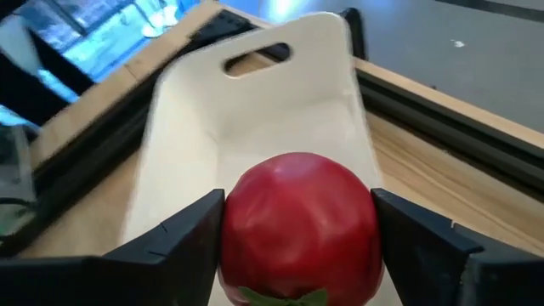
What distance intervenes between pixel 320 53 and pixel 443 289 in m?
0.177

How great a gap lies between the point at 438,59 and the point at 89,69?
2514 millimetres

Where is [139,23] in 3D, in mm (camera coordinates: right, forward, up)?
(-1208, 2402, 1141)

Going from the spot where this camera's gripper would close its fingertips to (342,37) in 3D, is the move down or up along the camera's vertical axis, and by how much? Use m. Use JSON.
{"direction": "up", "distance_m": 0.097}

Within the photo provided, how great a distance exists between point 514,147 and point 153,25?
8.554 feet

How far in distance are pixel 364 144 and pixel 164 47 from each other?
32.6cm

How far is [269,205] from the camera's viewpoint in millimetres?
85

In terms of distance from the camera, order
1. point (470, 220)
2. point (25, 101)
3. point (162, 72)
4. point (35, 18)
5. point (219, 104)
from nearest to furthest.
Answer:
point (470, 220), point (219, 104), point (162, 72), point (25, 101), point (35, 18)

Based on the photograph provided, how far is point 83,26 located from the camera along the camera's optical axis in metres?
2.555

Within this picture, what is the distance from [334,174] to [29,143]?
1.477 feet

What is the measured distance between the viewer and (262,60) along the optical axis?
0.310 metres

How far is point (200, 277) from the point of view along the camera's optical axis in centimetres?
7.6

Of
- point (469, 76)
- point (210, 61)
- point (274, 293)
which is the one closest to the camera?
point (274, 293)

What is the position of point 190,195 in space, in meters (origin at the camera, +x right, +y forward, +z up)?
(-0.061, 0.194, -0.030)

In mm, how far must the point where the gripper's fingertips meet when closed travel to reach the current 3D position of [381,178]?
105

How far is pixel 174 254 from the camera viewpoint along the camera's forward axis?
0.061m

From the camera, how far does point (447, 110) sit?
0.186m

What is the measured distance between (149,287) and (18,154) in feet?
1.301

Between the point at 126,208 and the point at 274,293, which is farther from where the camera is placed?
the point at 126,208

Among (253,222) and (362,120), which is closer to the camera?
(253,222)

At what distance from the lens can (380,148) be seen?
20.9 cm

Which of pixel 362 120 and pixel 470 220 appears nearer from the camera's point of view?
pixel 470 220

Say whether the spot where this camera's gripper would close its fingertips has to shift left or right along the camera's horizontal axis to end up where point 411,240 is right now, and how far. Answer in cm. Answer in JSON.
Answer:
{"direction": "right", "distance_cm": 2.8}

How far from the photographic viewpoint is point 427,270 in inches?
2.83

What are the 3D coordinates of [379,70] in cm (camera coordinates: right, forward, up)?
(9.1, 24.4, 7.3)

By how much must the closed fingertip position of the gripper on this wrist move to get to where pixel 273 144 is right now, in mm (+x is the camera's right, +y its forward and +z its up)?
(-14, 129, 26)

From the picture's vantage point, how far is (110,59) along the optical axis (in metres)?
2.230
